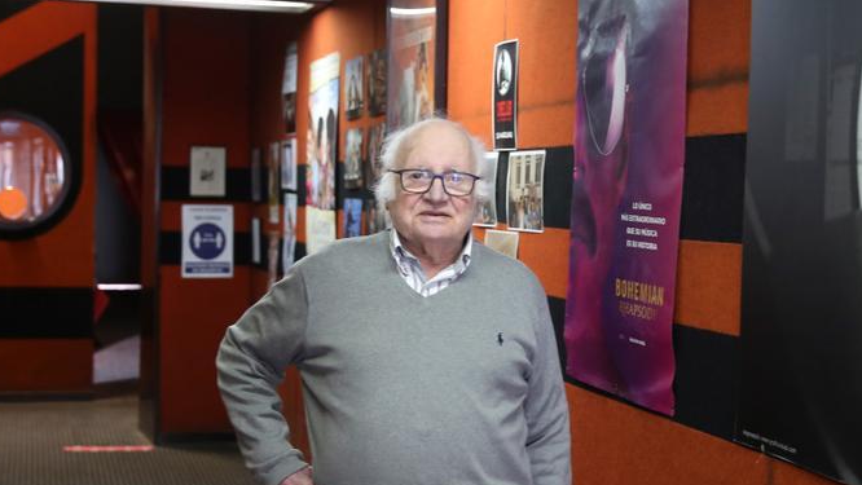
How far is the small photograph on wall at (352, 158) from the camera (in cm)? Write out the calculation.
Opposite edges: (353, 127), (352, 189)
Physical span ≈ 25.2 cm
Span in the image = √((353 − 352)² + (189 − 127)²) = 62 px
Focal length ≈ 1510 px
Distance from the camera = focal length × physical span ÷ span in the image = 1510 × 25.2 ÷ 62 = 613.7 cm
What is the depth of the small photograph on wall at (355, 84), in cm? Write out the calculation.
Opposite edges: (353, 57), (353, 120)
Physical span ≈ 25.5 cm
Span in the image = 120 − 57 = 63 px
Distance from the camera = focal length × physical span ÷ span in the image = 1510 × 25.5 ÷ 63 = 611.2 cm
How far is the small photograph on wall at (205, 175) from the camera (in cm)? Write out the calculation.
Opposite edges: (207, 146), (207, 198)
Physical span ≈ 30.7 cm
Span in the image = 198 − 146 = 52 px
Distance from the camera = focal length × physical span ÷ span in the image = 1510 × 30.7 ÷ 52 = 891.5 cm
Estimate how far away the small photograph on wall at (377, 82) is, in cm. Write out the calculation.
Opposite edges: (376, 49), (376, 117)
Physical span ≈ 25.7 cm
Span in the image = 117 − 49 = 68 px
Distance from the camera = focal length × physical span ÷ span in the image = 1510 × 25.7 ÷ 68 = 570.7 cm
